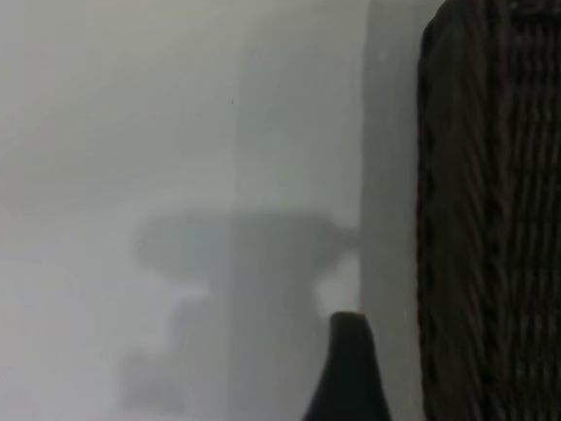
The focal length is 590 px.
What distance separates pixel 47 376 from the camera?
0.929ft

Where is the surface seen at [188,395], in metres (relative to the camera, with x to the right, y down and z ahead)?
(-0.044, 0.089, 0.285)

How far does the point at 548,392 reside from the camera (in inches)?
10.67

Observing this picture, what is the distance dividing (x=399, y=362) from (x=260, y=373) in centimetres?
6.9

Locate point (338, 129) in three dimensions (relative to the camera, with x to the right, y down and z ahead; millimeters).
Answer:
(30, -42, 308)

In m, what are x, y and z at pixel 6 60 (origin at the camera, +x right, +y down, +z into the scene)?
(-0.139, -0.076, 0.304)

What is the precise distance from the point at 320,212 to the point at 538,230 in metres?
0.10

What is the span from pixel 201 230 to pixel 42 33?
13.1cm

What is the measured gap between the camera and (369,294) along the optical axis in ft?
0.97

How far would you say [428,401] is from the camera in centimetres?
28.3

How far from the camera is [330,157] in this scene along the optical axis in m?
0.30

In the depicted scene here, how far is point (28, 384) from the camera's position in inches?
11.11

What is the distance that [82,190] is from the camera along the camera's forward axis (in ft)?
0.97

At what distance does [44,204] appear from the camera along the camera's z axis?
0.29 metres

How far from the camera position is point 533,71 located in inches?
11.36

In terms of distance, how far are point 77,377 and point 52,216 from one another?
0.08 metres

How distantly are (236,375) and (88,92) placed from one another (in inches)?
6.32

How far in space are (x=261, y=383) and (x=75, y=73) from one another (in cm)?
18.2
